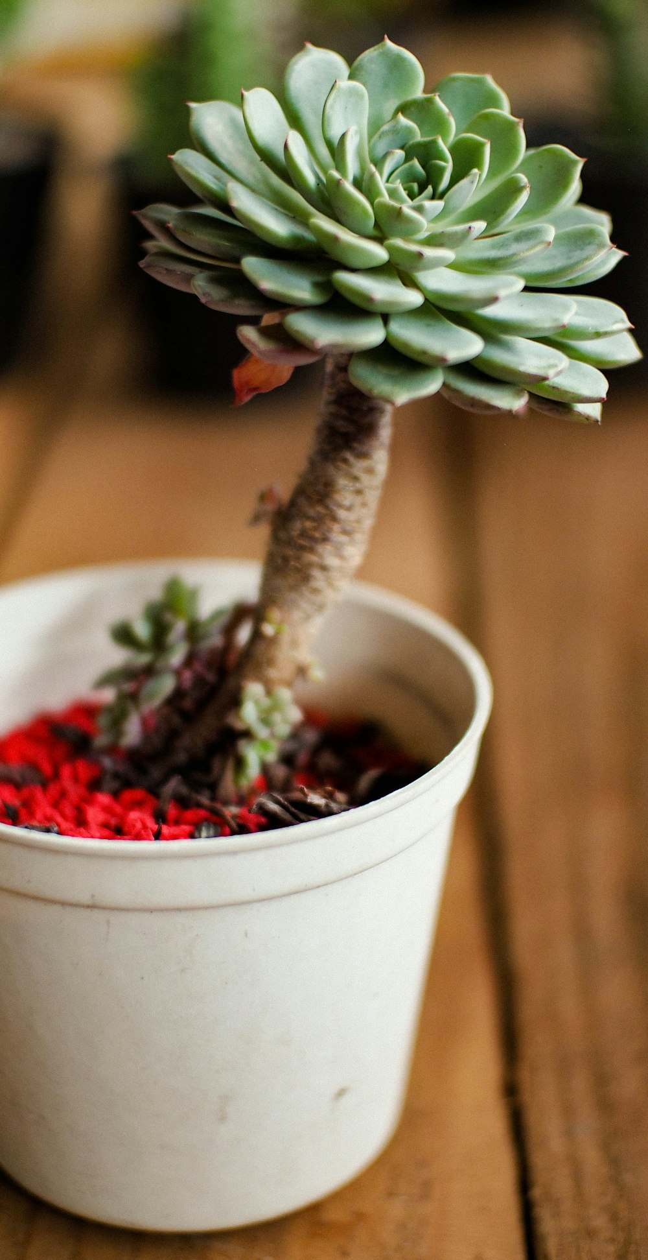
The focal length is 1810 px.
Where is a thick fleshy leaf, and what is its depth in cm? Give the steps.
Pixel: (242, 155)
Opposite edges: (193, 105), (306, 220)
Span in the image = sqrt((306 - 193)**2 + (220 - 105)**2) = 161 px
Real span ~ 3.2 cm
Depth = focal length * real span / span in the image = 1810 * 3.2 / 161 = 36.0 cm
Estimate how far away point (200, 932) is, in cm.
35.0
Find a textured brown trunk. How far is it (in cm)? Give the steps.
Pixel: (311, 541)
Opposite edges: (194, 752), (367, 397)
Span in the image = sqrt((367 - 194)**2 + (752 - 397)**2) = 395 px
Real span ~ 8.5 cm
Depth = focal length * real span / span in the image = 1810 * 8.5 / 395 = 38.9 cm
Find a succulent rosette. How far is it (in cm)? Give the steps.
Pixel: (398, 236)
Opposite edges: (183, 149), (639, 353)
Span in the image = sqrt((639 - 183)**2 + (353 - 149)**2) = 500 px
Real span ~ 9.7 cm
Depth = focal length * real span / span in the image = 1810 * 9.7 / 500 = 35.1 cm
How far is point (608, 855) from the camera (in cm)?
50.0
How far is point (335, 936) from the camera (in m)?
0.366
